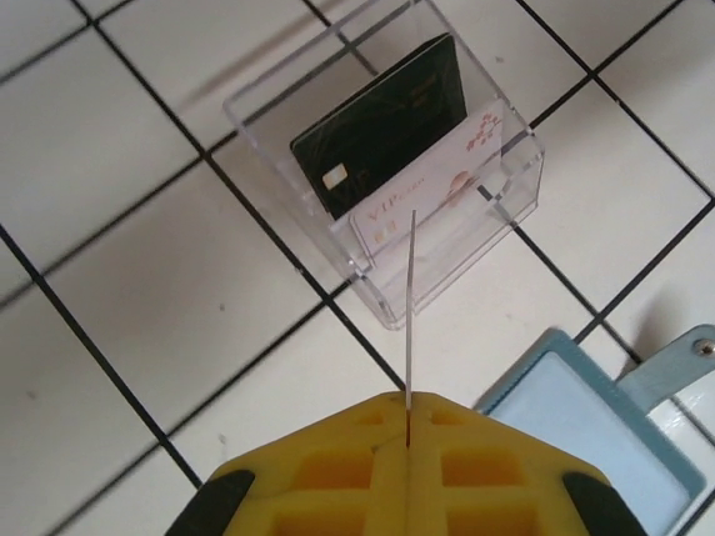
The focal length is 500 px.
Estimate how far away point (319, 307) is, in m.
0.248
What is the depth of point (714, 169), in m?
0.281
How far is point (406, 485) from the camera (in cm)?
6.0
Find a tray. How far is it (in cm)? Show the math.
Location: (431, 280)
Opposite edges: (307, 42), (473, 261)
Span in the image = √((473 - 307)² + (261 - 42)²) = 275 px
Real span ≈ 15.3 cm
Depth = focal length × real span / span in the image = 500 × 15.3 / 275 = 27.8 cm
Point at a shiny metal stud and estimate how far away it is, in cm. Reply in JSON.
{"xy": [711, 344], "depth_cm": 23.1}
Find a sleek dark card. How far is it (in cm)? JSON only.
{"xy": [381, 124], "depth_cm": 22.0}
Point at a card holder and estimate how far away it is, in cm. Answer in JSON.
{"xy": [588, 425], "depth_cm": 24.3}
